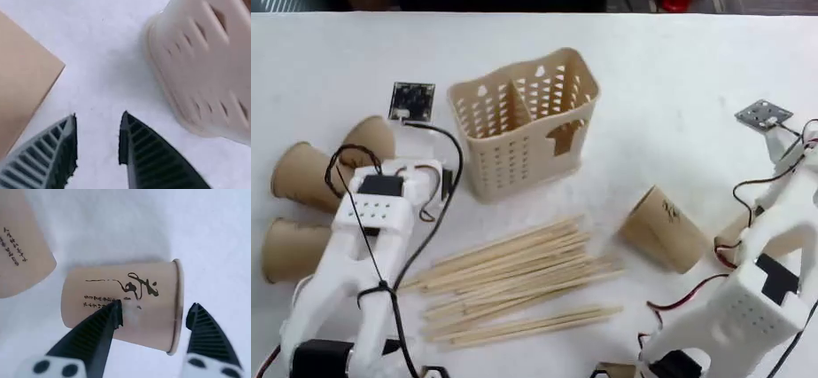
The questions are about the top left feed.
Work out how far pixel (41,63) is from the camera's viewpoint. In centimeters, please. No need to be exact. about 13 centimeters
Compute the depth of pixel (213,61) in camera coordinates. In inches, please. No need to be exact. about 4 inches
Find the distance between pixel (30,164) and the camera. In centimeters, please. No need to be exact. about 11 centimeters
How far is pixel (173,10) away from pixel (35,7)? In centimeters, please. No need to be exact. about 8 centimeters
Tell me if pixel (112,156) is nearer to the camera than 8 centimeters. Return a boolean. false
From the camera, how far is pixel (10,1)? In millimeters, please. about 168 millimeters
